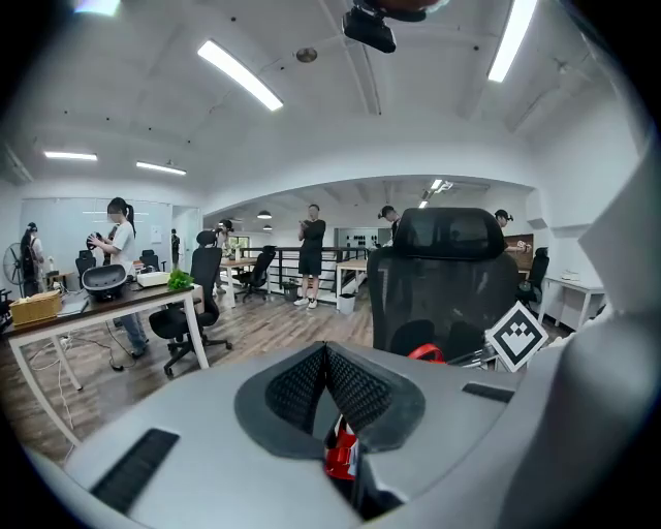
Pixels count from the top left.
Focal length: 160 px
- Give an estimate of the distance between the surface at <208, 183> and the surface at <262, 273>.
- I'd say 4.226 metres.
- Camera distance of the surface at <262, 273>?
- Its depth is about 2.836 metres.
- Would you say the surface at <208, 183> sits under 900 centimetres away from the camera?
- Yes
